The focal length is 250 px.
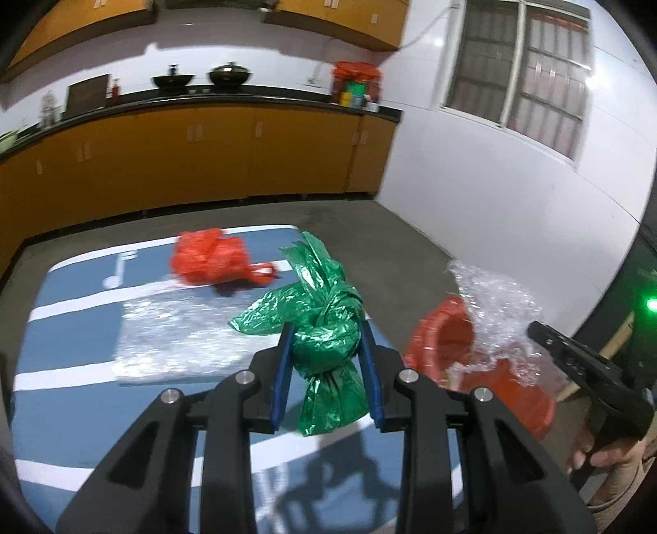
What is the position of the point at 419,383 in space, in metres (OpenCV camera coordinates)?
(0.029, 0.036, 0.071)

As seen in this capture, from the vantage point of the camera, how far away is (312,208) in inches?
69.37

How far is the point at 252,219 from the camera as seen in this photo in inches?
58.73

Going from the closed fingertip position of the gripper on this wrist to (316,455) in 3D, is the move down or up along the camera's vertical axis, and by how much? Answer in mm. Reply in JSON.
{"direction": "down", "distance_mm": 131}

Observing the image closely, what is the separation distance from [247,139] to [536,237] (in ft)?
5.85

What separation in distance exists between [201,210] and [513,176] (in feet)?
6.36

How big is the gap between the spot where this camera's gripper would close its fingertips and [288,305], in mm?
26

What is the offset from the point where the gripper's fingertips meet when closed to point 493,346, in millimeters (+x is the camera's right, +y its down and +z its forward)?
(136, 29, 39)

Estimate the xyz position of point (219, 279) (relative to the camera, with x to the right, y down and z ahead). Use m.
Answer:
(-0.149, 0.015, 0.319)

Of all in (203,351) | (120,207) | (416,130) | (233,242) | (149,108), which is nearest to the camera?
(203,351)

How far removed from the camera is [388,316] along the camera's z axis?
1.05m

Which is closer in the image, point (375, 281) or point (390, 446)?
point (390, 446)

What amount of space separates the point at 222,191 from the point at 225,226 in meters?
0.28

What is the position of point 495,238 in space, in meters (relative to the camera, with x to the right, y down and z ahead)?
(1.006, -0.183, 1.276)

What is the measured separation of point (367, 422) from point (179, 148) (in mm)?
1565

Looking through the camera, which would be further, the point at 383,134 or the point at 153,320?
the point at 383,134

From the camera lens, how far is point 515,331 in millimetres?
181

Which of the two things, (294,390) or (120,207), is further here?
(120,207)

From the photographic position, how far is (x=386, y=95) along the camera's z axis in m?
1.76

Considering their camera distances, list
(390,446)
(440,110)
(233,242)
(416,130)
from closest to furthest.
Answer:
(390,446), (233,242), (440,110), (416,130)

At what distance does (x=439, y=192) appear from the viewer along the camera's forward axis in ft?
5.17

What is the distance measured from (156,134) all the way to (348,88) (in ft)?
5.06

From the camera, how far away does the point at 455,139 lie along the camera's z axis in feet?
4.49

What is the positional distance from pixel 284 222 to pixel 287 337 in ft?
4.87

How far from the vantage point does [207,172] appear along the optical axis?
1.34 meters

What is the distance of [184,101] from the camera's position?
99.8cm

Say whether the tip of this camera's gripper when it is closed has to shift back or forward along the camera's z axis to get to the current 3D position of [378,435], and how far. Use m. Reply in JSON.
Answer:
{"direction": "forward", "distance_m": 0.074}
